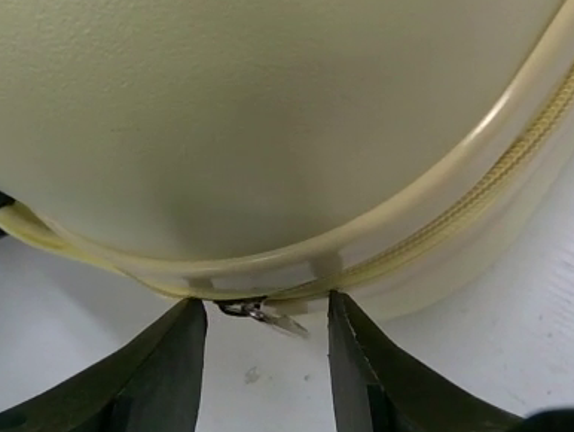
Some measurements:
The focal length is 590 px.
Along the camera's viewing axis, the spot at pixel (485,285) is 24 cm out.
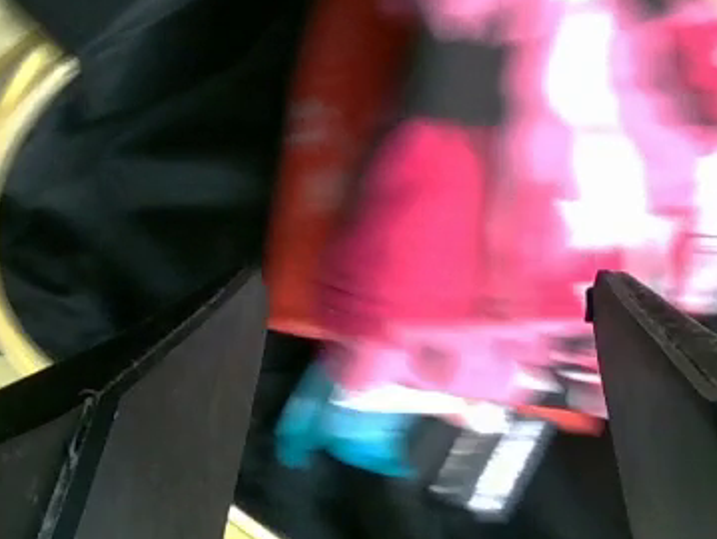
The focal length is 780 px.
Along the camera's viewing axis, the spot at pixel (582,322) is 38 cm out.
